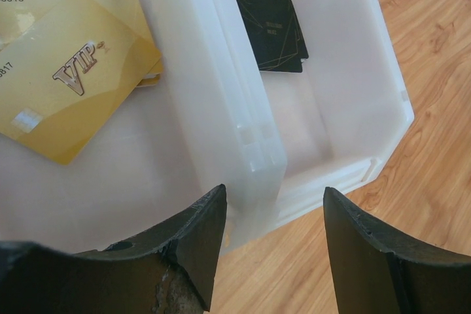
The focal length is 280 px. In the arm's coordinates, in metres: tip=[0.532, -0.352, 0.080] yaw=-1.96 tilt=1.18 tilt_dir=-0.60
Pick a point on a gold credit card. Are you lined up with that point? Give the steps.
Gold credit card: at (69, 73)
Spot straight below the gripper: (275, 192)
Error right in the image ≈ -0.104 m
Error up in the image ≈ 0.059 m
Image right, in the arm's axes = (cos(yaw), sin(yaw)) = (cos(-1.96), sin(-1.96)) = (-0.379, -0.925)
Image up, in the arm's axes = (-sin(yaw), cos(yaw)) = (0.925, -0.379)
Move = error right × image right + error up × image up = -0.104 × (-0.379, -0.925) + 0.059 × (0.925, -0.379) = (0.094, 0.074) m
Goal = tip + move = (0.532, -0.352) + (0.094, 0.074) = (0.626, -0.278) m
Distance to move = √(0.094² + 0.074²) = 0.120 m
Lined up (within 0.02 m)? 0.120 ≥ 0.02, so no
